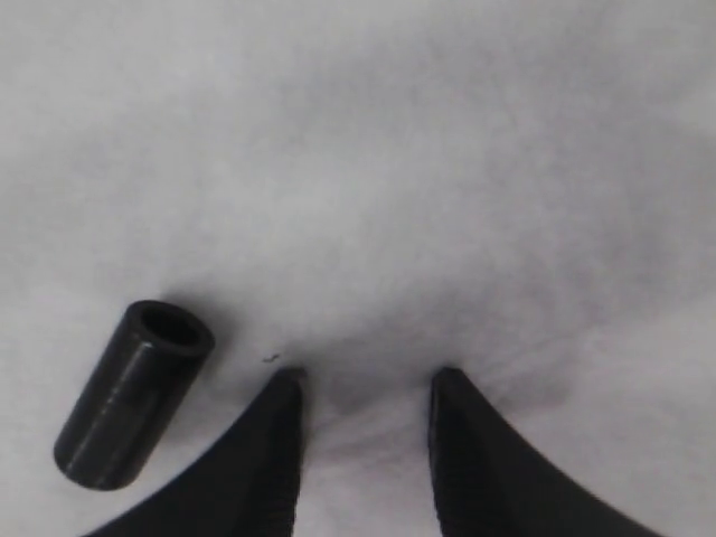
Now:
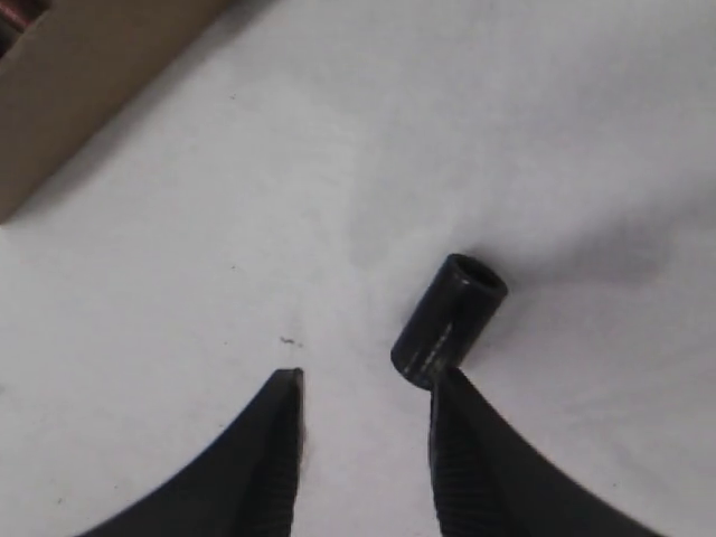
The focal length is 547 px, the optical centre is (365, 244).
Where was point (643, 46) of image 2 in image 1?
[374, 40]
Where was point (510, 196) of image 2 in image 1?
[223, 219]
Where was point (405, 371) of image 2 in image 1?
[69, 471]
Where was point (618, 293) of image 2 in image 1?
[354, 339]
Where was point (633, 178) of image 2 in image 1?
[367, 201]
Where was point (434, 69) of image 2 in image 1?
[109, 38]
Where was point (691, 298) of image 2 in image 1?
[431, 341]
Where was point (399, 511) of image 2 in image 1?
out of view
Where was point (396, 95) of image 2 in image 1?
[54, 69]
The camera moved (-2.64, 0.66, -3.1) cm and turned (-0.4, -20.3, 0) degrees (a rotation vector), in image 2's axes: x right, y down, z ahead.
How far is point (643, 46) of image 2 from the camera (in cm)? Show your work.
Same point in image 1: (374, 40)
Lens distortion: small
Corrected for the turn = (374, 40) rotated by (0.4, 20.3, 0) degrees = (578, 21)
Disparity in x = 578 - 643 = -65 px
Pixels from centre = 578 - 365 = 213 px
Depth = (focal length * move right - pixels from centre * move ahead) / disparity = (547 * (-2.64) - 213 * (-3.1)) / (-65) = (-1444.08 - (-660.3)) / (-65) = -783.78 / (-65) = 12.1 cm
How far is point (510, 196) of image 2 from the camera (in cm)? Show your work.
Same point in image 1: (223, 219)
Lens distortion: small
Corrected for the turn = (223, 219) rotated by (0.4, 20.3, 0) degrees = (420, 216)
Disparity in x = 420 - 510 = -90 px
Pixels from centre = 420 - 365 = 55 px
Depth = (focal length * move right - pixels from centre * move ahead) / disparity = (547 * (-2.64) - 55 * (-3.1)) / (-90) = (-1444.08 - (-170.5)) / (-90) = -1273.58 / (-90) = 14.2 cm
